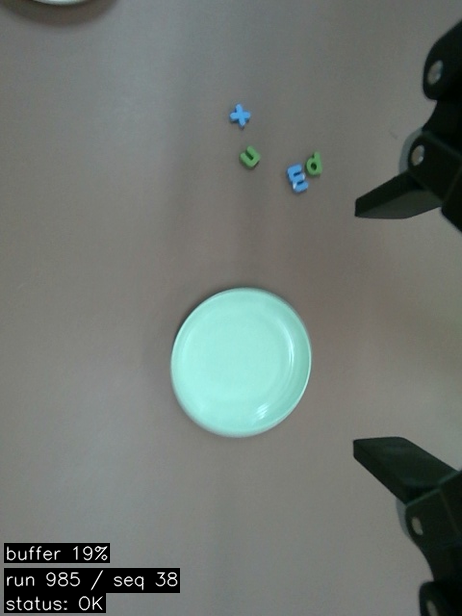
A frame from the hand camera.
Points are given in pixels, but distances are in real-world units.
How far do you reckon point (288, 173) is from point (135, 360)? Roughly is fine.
Approximately 35cm.
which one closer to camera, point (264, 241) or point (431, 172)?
That's point (431, 172).
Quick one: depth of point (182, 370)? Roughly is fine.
It's 51cm away.
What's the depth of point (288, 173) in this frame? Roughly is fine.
55cm from the camera.
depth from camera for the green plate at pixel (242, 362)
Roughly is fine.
About 54cm from the camera.
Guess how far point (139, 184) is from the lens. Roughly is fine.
Somewhere near 50cm.
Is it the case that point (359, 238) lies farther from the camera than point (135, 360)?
Yes
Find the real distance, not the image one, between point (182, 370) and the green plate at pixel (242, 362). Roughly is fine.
approx 9cm
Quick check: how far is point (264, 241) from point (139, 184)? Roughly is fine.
roughly 19cm
